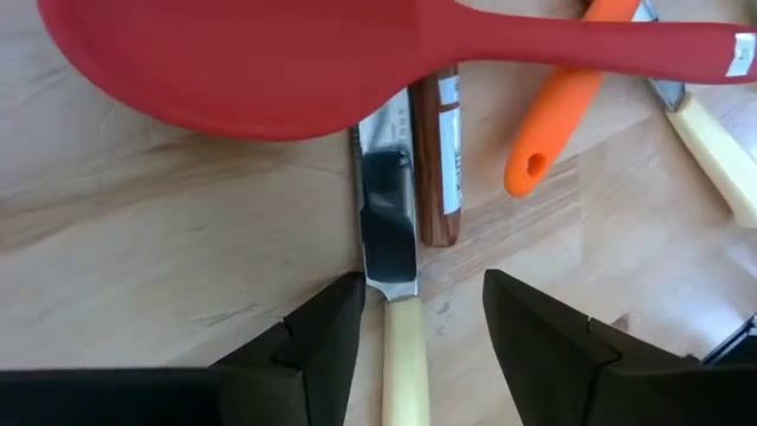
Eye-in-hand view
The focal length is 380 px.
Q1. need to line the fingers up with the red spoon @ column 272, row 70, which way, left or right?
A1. left

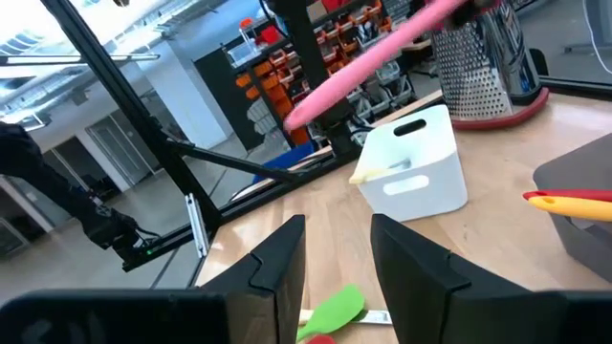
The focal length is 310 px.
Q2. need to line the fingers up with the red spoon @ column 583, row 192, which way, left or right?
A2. right

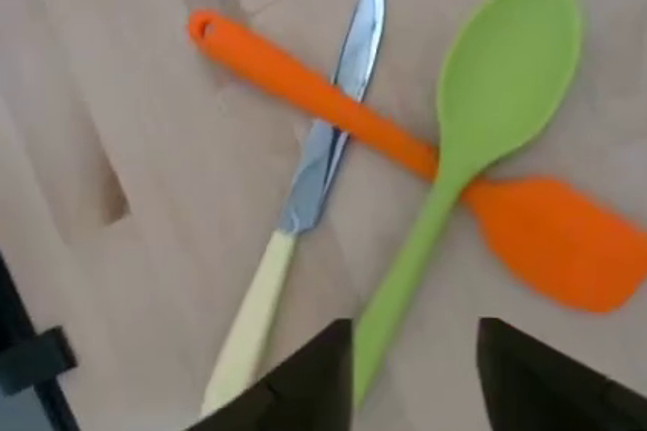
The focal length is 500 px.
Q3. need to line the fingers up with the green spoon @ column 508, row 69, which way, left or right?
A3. right

